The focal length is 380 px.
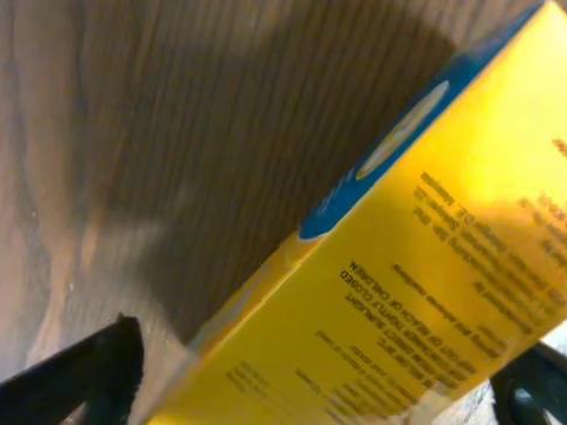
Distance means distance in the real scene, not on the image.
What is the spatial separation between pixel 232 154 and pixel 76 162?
5.9 cm

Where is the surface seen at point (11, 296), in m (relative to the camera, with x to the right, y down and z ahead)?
(-0.113, 0.035, 0.168)

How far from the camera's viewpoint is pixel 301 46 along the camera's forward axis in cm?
11.2

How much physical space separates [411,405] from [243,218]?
3.13 inches

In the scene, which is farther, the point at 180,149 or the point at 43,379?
the point at 180,149

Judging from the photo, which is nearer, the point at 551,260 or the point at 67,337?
the point at 551,260

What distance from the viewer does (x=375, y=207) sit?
0.202ft

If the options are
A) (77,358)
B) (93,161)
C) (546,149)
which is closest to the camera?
(546,149)

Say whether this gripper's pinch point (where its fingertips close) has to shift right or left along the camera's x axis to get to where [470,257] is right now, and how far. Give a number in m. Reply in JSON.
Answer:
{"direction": "right", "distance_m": 0.023}

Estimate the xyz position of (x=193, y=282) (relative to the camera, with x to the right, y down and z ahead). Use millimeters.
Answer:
(-33, 26, 143)

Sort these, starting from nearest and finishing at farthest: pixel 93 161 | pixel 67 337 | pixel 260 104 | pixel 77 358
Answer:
pixel 77 358 < pixel 260 104 < pixel 93 161 < pixel 67 337

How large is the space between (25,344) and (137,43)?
13.7 centimetres

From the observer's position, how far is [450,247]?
60 mm

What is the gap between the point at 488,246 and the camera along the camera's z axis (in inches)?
2.31

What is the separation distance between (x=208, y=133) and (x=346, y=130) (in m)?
0.045

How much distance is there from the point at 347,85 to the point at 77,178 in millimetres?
102

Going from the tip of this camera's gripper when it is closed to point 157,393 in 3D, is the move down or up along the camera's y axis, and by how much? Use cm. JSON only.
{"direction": "down", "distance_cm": 4.0}

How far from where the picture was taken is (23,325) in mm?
170

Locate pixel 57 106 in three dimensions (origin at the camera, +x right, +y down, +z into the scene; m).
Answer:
(-0.078, -0.037, 0.138)

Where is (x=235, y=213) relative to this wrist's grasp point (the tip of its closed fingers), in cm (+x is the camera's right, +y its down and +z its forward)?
(-2.3, -3.4, 3.7)

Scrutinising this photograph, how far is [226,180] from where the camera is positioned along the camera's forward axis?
0.129 m

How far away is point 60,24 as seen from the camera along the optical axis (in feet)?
0.425

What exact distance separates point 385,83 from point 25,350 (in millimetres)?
183

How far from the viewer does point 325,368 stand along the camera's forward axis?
2.80 inches

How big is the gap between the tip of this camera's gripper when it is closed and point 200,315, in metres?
0.064

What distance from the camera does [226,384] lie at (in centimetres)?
7.8

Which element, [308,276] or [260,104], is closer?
[308,276]
